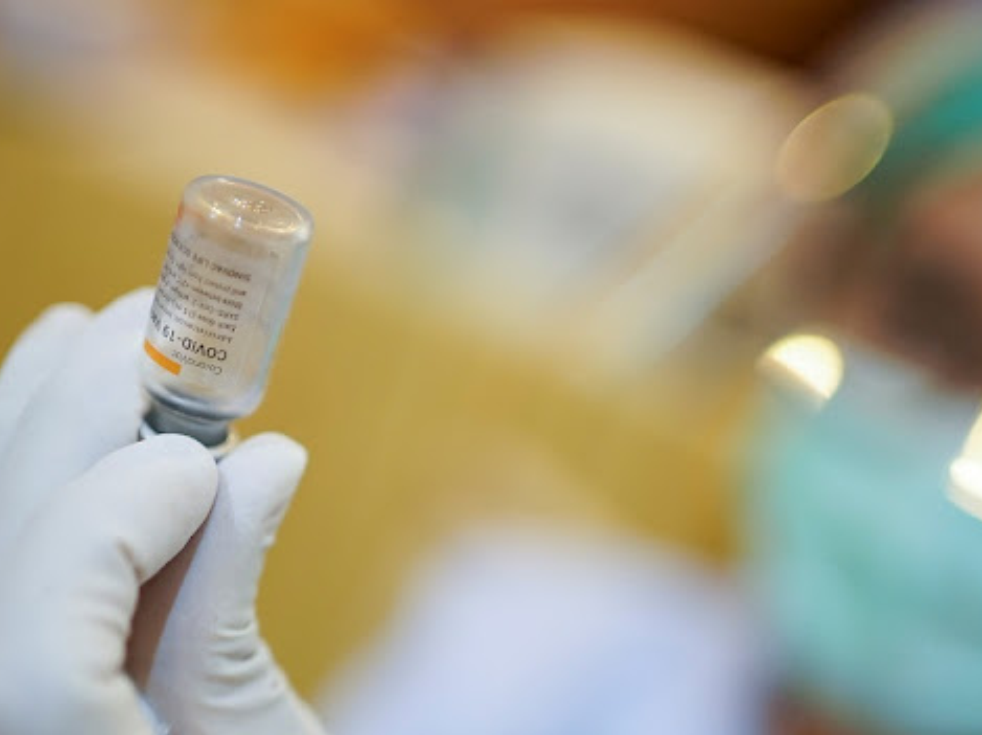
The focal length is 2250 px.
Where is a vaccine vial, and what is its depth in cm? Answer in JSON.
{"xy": [220, 306], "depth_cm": 31.8}
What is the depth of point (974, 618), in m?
0.588
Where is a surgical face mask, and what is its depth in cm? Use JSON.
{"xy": [962, 578], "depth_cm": 58.1}
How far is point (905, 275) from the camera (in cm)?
63.4
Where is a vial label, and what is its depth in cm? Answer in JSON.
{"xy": [208, 313], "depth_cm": 31.8}
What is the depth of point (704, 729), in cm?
70.0
